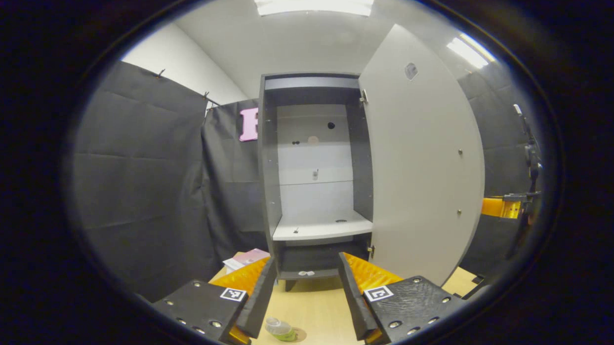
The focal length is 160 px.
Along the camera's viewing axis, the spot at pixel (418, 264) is 25.1 centimetres out.
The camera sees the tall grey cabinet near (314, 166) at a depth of 80.2 centimetres.
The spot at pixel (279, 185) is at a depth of 78.9 centimetres.
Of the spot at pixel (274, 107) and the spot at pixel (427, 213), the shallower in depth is the spot at pixel (427, 213).
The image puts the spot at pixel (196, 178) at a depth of 99.7 centimetres.
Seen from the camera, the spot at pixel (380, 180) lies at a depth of 47.7 centimetres.
